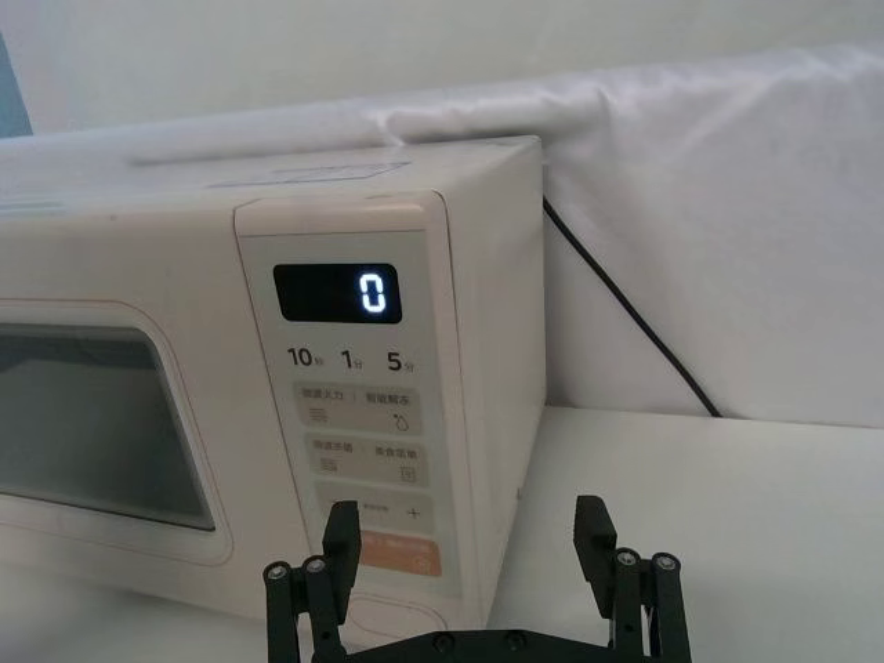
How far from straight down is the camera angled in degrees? 69 degrees.
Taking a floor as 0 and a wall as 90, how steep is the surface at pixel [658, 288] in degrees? 84 degrees.
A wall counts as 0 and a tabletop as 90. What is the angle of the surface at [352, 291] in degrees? 1 degree.
